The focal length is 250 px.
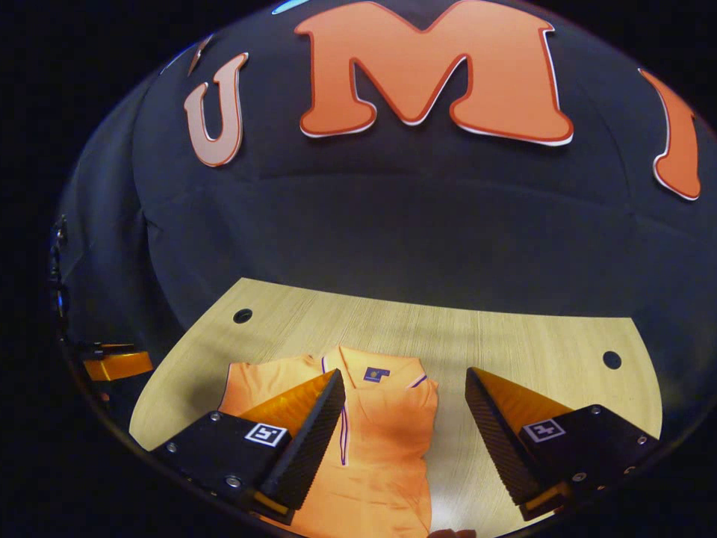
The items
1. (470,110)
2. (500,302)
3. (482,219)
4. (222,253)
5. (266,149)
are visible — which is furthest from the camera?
(222,253)

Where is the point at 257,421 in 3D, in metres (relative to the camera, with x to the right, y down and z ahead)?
(-0.051, 0.077, 0.082)

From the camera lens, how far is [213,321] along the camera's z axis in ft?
1.679

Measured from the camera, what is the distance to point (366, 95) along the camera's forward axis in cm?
22.5

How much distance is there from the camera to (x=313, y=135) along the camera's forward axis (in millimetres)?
293

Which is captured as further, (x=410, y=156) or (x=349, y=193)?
(x=349, y=193)

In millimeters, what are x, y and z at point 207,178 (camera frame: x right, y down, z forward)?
(-347, -225, 419)

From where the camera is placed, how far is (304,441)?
0.071 meters

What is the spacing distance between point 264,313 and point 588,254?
0.660 meters

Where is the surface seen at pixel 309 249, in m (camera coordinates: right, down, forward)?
(-0.101, -0.046, 0.483)

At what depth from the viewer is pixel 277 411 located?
9.3 centimetres

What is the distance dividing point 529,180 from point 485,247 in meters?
0.139

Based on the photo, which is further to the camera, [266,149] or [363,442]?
[266,149]

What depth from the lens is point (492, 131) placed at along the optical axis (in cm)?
19.7

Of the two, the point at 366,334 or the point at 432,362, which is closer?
the point at 432,362

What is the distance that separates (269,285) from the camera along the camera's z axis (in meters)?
0.628

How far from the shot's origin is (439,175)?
10.81 inches

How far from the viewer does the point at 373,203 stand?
13.73 inches

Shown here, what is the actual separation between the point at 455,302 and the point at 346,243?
24.8 cm

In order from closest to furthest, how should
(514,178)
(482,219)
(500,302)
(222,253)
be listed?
(514,178), (482,219), (500,302), (222,253)

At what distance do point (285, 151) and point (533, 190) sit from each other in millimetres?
368

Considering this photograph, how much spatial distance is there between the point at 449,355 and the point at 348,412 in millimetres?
198

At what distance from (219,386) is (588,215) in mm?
689
